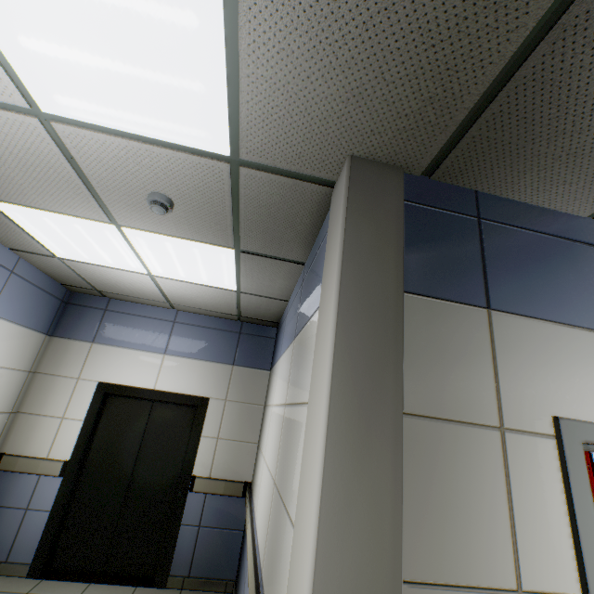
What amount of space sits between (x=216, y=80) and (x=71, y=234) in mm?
2278

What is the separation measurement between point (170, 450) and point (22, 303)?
8.50ft

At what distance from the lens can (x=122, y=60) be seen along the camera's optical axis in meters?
1.22

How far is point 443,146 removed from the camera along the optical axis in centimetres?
139

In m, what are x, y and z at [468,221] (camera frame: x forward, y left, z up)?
(1.51, -0.87, 0.39)

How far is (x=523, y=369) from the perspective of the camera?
50.1 inches

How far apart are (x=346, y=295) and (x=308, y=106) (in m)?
0.84

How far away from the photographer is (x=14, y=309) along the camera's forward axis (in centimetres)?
345

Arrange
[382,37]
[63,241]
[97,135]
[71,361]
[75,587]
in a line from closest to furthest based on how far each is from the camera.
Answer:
[382,37]
[97,135]
[63,241]
[75,587]
[71,361]

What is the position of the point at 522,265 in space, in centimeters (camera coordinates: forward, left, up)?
(147, -112, 15)

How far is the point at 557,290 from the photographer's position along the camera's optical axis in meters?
1.46

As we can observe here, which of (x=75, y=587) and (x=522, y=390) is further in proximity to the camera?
(x=75, y=587)

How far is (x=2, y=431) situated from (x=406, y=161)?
17.0ft

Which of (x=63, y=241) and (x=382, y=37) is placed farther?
(x=63, y=241)

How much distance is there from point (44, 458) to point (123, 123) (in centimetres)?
420

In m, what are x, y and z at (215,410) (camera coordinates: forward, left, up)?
(4.19, 1.15, -1.60)

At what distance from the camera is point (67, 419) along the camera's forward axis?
3.86 metres

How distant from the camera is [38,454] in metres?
3.68

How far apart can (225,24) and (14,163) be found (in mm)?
1775

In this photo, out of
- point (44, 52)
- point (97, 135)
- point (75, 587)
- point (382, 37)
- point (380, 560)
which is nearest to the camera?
point (380, 560)

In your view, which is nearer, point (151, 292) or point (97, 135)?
point (97, 135)

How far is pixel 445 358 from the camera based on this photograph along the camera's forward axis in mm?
1228

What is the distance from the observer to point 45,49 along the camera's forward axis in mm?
1218
